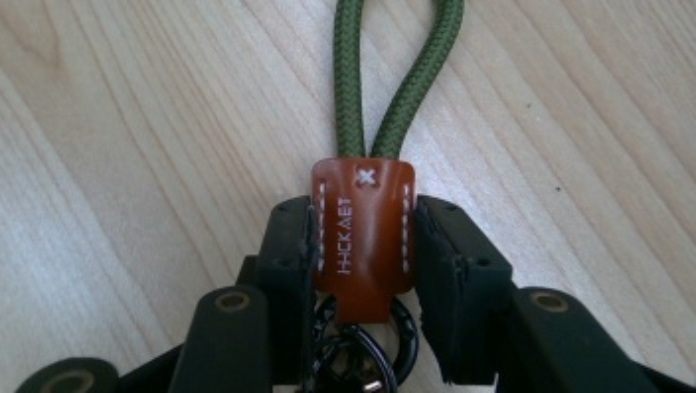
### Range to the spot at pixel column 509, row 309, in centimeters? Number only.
7.0

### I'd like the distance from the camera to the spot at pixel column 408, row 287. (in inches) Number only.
3.6

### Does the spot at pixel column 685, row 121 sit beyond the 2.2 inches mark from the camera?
Yes

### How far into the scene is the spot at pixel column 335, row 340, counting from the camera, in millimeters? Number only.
90

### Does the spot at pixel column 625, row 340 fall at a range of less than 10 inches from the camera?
Yes

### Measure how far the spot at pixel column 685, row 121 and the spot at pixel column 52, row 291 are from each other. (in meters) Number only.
0.176

